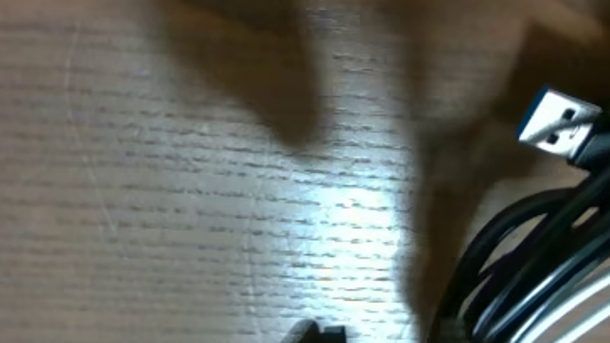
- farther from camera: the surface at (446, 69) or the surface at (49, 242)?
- It would be the surface at (49, 242).
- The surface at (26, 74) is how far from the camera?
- 0.110 metres, roughly.
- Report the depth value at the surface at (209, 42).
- Approximately 0.106 metres.
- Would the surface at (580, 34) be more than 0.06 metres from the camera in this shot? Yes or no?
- yes
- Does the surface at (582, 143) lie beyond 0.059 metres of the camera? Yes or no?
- yes
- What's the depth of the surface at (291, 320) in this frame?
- Looks like 0.139 metres.
